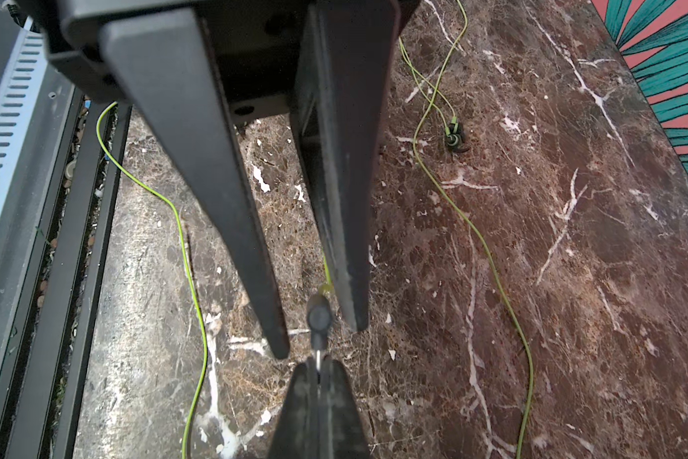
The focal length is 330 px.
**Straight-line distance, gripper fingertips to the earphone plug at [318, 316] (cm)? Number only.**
2.0

